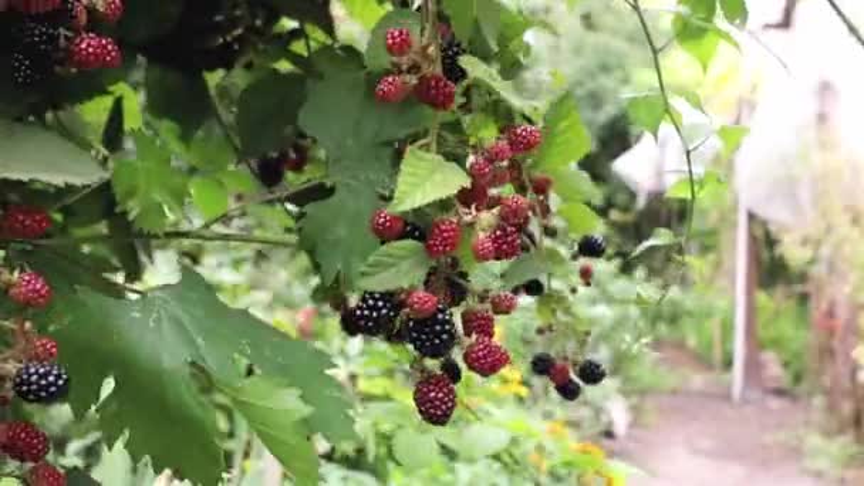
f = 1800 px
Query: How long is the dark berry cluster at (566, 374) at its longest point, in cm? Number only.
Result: 3.7
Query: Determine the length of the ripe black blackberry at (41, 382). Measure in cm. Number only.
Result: 2.2
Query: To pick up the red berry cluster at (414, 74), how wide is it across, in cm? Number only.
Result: 3.2
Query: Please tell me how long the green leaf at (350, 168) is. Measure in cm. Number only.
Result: 9.3
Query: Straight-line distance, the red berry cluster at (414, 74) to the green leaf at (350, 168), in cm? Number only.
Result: 6.2
